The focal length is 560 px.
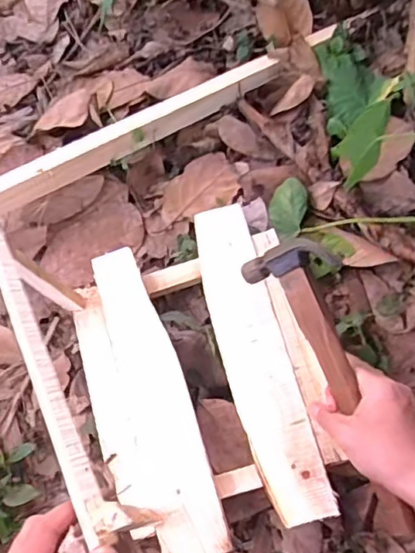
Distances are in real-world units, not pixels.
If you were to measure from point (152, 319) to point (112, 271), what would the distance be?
79mm

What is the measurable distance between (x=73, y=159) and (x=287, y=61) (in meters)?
0.318

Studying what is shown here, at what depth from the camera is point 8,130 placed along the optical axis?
0.781m

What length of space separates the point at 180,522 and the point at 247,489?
76mm

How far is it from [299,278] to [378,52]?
414 mm

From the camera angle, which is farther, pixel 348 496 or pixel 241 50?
pixel 241 50

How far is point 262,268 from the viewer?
0.549 metres

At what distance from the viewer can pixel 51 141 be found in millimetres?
778

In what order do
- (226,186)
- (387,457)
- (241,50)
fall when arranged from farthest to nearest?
(241,50) → (226,186) → (387,457)

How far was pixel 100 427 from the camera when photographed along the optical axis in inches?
23.52

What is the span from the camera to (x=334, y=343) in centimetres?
52.0

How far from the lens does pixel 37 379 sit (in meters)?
0.369

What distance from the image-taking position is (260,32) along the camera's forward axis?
2.668 ft

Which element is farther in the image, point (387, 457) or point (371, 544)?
point (371, 544)

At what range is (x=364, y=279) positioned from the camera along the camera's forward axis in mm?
683

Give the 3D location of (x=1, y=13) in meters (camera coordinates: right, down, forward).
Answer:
(-0.313, -0.400, 0.845)

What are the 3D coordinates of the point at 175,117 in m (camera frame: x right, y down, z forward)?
(-0.043, -0.208, 0.739)

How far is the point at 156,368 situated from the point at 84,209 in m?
0.249

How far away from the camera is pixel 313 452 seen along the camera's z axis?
0.562 meters

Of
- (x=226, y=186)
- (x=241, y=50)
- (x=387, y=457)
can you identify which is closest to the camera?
(x=387, y=457)

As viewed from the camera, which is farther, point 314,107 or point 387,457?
point 314,107

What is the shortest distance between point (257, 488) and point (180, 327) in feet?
0.656

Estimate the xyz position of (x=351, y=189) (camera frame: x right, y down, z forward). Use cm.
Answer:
(17.4, -10.5, 69.4)
